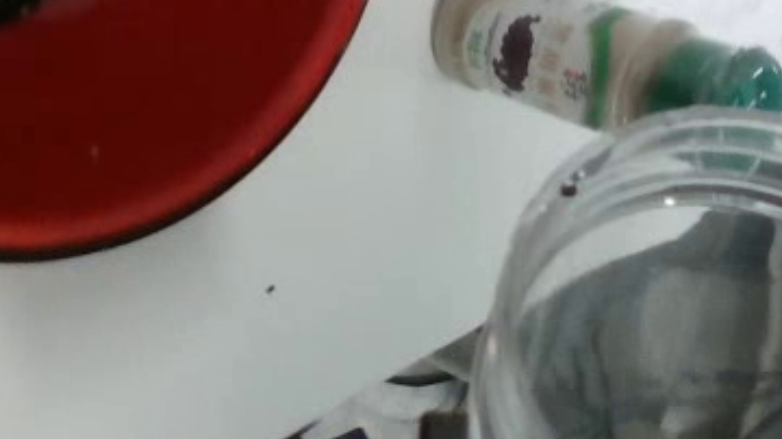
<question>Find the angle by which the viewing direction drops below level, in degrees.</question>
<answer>about 41°</answer>
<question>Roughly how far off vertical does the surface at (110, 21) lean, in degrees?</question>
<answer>about 28°</answer>
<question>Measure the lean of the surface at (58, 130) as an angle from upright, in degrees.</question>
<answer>about 22°</answer>
